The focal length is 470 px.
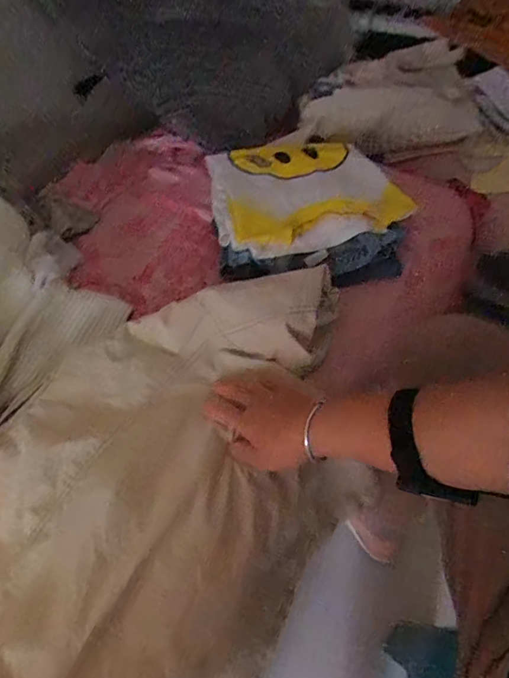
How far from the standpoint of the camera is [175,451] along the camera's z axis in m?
0.511

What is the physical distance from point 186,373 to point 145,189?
43.6cm

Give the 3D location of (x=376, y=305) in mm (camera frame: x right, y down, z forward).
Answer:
(171, -47, 659)

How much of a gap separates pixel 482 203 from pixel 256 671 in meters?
0.828

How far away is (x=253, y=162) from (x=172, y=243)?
178 millimetres

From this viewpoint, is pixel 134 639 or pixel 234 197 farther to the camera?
pixel 234 197

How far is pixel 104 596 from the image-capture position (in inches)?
16.23

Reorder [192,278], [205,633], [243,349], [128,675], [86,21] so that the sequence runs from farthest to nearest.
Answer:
1. [86,21]
2. [192,278]
3. [243,349]
4. [205,633]
5. [128,675]

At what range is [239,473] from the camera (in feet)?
1.663

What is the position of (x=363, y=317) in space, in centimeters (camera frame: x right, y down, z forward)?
(14.9, -2.9, 64.4)

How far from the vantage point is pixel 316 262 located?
637 mm

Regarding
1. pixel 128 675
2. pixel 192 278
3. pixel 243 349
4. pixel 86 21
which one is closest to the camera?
pixel 128 675

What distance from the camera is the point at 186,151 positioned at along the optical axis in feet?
3.007

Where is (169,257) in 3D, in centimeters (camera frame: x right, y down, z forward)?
(-13.4, -12.9, 74.2)

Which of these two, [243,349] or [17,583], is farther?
[243,349]

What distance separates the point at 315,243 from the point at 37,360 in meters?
0.383

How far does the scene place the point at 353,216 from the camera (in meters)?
0.640

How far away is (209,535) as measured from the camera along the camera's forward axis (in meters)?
0.469

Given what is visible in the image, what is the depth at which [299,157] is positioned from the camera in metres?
0.711

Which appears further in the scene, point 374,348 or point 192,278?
point 192,278

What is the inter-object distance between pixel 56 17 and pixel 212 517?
0.875 m

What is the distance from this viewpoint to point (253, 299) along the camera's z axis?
0.567 metres

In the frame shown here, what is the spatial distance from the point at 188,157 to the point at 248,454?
2.126 feet
